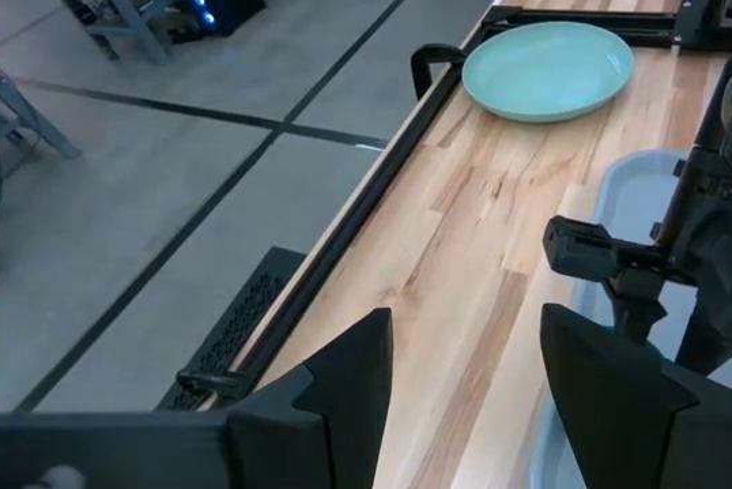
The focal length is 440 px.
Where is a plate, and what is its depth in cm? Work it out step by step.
Pixel: (549, 68)
Opposite edges: (463, 72), (630, 72)
Size in pixels = 630 - 463 = 167 px
True size ≈ 24.8 cm
Depth = focal length · true size / size in pixels = 440 · 24.8 / 167 = 65.3 cm
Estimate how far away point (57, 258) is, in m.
2.074
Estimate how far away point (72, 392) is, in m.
1.589
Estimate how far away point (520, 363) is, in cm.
42.8
